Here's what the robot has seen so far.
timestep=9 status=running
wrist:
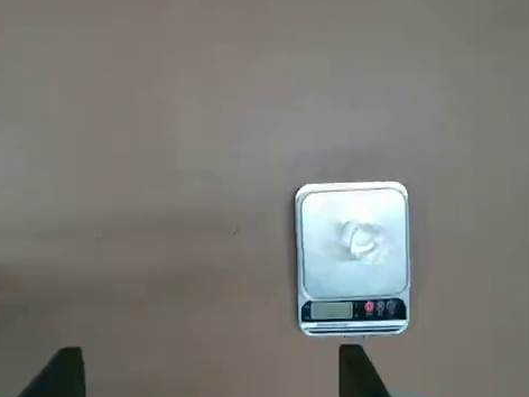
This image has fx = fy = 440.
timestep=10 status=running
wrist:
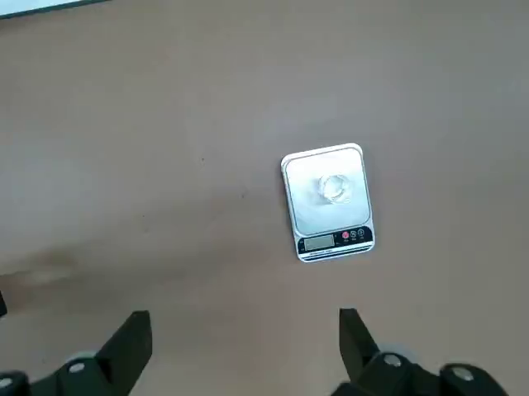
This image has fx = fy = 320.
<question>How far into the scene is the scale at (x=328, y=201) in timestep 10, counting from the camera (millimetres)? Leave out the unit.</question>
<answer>568</answer>
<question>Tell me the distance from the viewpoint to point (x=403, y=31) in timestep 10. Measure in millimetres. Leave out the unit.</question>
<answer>567</answer>
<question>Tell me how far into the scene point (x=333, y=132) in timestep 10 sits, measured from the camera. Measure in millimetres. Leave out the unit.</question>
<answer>587</answer>
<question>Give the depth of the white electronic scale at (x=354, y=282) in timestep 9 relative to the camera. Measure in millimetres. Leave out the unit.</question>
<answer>571</answer>
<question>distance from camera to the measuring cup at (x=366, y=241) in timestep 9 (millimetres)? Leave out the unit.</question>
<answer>564</answer>
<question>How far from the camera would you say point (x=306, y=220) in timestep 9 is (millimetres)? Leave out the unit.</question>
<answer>563</answer>
